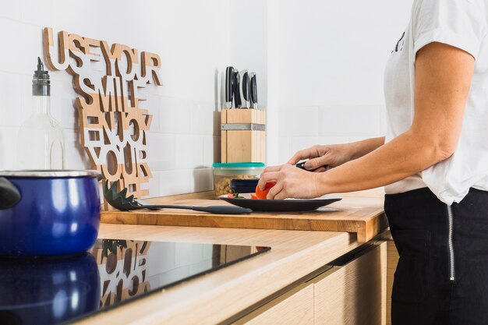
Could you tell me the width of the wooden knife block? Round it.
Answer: Around 12 centimetres
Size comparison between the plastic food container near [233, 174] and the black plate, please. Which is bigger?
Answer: The black plate
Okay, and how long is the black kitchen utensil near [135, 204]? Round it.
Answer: Around 29 centimetres
